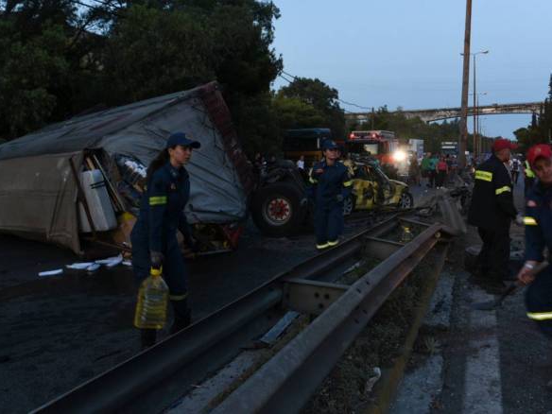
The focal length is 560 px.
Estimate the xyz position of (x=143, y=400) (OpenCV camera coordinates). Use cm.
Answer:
(-66, 97, 284)

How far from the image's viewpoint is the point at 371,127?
71.6 meters

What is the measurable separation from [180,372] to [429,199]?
30.2 ft

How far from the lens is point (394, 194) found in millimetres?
12899

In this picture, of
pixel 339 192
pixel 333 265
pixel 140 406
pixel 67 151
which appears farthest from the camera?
pixel 67 151

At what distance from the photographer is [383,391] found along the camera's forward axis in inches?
127

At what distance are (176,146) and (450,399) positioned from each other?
265 centimetres

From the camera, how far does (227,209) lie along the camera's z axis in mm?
8934

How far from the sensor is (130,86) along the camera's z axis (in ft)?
54.0

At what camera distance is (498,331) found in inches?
185

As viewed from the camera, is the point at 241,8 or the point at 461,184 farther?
the point at 241,8

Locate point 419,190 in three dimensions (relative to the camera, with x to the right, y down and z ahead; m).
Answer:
(6.29, -0.73, 24.21)

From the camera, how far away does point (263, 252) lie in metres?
9.27

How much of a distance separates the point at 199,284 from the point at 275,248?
9.35 ft

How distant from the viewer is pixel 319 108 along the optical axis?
5822cm

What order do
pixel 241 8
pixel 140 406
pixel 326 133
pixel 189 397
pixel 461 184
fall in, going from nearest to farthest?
pixel 140 406 < pixel 189 397 < pixel 461 184 < pixel 241 8 < pixel 326 133

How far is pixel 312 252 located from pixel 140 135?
10.7 feet

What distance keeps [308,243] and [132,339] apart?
548 cm

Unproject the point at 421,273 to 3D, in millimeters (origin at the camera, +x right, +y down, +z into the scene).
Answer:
(1650, 758, 6268)

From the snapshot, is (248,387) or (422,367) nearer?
(248,387)

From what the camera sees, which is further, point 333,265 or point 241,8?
point 241,8

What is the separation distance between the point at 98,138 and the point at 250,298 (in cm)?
543

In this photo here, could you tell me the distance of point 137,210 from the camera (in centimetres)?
789
